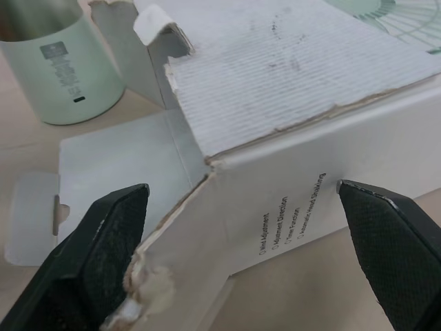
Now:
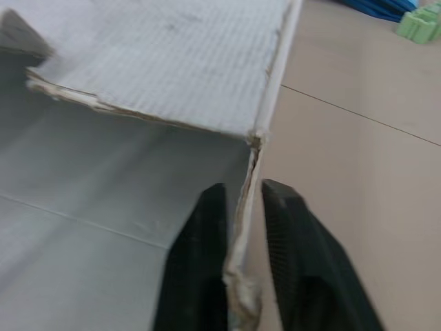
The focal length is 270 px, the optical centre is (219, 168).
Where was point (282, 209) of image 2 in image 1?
on the gripper
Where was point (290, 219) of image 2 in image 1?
on the gripper
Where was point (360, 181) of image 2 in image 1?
out of view
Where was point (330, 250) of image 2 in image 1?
on the gripper
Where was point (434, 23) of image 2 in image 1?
out of view
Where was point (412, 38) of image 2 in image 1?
out of view
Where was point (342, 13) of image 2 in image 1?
out of view
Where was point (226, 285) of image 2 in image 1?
on the gripper
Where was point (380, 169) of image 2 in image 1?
out of view
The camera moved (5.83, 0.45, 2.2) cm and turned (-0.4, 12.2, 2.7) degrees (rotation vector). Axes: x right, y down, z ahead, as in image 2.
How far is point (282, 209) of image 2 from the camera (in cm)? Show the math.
Same point in image 1: it moves with the camera, so can't triangulate
Depth by eye ≈ 7.3 cm
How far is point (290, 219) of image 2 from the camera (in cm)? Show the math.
Same point in image 1: it moves with the camera, so can't triangulate
Depth by eye ≈ 7.0 cm
